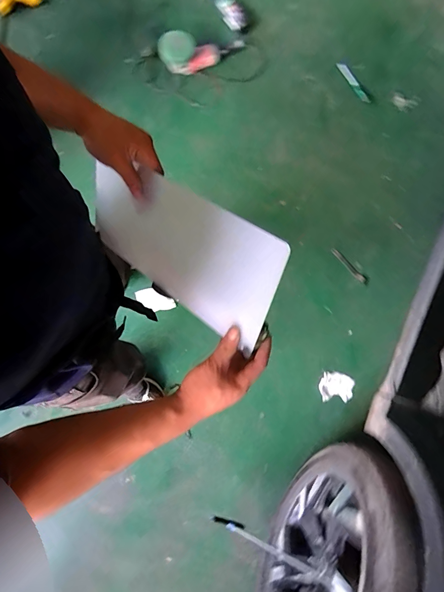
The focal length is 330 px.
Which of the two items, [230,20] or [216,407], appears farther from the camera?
[230,20]

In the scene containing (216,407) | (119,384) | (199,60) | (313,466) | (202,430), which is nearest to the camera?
(216,407)

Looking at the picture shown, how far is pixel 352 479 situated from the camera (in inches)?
40.57

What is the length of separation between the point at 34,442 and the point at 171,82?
1.78m

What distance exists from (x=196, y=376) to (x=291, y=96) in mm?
1780

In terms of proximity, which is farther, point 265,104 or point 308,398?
point 265,104

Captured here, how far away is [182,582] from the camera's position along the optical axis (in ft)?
4.27

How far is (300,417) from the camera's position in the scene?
1474mm

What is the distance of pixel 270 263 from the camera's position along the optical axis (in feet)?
1.34

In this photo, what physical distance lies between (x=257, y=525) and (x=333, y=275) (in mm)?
1145

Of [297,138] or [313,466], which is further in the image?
[297,138]

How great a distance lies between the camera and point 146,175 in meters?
0.50

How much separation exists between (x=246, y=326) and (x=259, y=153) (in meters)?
1.47

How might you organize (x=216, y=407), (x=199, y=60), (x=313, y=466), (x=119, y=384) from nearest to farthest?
(x=216, y=407) → (x=119, y=384) → (x=313, y=466) → (x=199, y=60)

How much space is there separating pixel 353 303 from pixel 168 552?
4.307 feet

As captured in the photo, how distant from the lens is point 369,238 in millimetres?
1661

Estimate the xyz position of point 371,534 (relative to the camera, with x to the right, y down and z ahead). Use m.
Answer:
(0.384, 0.614, 0.855)

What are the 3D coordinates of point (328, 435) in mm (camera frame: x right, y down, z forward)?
(465, 611, 1451)

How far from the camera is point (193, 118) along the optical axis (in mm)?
1693

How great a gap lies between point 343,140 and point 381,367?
1.16 m

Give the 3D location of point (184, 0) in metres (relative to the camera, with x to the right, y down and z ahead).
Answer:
(-0.211, -1.645, 1.847)

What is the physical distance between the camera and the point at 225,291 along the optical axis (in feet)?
1.55

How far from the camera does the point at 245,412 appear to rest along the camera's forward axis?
4.856 ft
